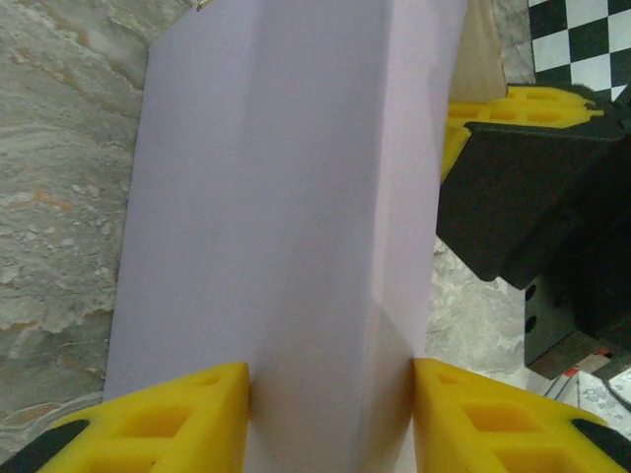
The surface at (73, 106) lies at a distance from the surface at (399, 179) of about 0.149 m.
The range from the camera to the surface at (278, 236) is 0.092 m.
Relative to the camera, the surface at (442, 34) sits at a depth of 0.093 m.
